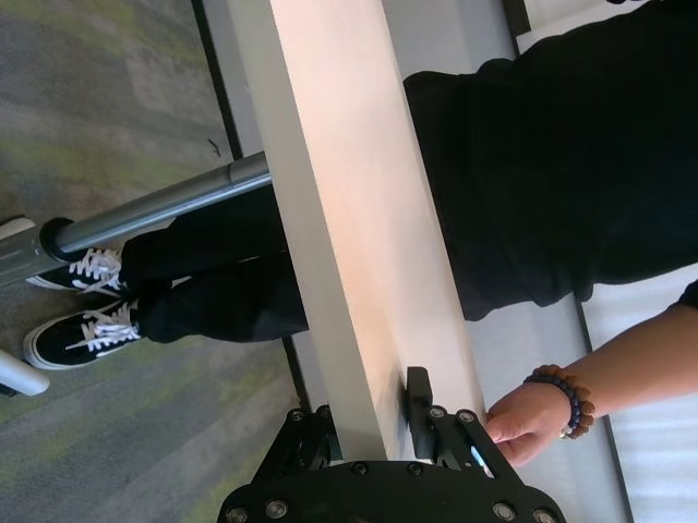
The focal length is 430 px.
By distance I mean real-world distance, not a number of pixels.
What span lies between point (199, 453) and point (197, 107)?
1080mm

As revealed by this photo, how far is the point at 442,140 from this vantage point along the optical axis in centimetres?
54.1

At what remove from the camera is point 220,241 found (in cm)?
76.7

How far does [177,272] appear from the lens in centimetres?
83.6

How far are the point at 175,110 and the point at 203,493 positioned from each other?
1.101 metres

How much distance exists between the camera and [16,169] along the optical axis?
85.0 centimetres

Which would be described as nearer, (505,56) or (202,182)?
(202,182)

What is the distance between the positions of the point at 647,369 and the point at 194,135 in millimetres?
1353

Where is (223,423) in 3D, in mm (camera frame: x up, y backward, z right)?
(-452, -1213, -357)

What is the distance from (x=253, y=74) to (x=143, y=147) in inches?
46.67

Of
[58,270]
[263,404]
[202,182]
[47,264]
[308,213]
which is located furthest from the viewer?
[263,404]

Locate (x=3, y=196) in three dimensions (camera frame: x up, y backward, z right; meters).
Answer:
(0.129, -0.816, -0.661)

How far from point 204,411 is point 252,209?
0.692m

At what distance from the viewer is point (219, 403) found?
1.217 m

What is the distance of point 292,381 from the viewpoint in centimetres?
159.1

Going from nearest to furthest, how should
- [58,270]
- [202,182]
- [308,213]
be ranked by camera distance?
[308,213]
[202,182]
[58,270]

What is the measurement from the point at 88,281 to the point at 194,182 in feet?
2.076

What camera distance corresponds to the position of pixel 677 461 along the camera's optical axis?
1.195m

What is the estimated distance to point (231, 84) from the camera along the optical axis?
1563mm

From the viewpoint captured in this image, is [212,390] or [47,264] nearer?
[47,264]

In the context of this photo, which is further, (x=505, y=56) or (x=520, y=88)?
(x=505, y=56)

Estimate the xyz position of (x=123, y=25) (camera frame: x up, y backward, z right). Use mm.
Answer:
(674, -1203, -637)

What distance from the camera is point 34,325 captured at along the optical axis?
815mm
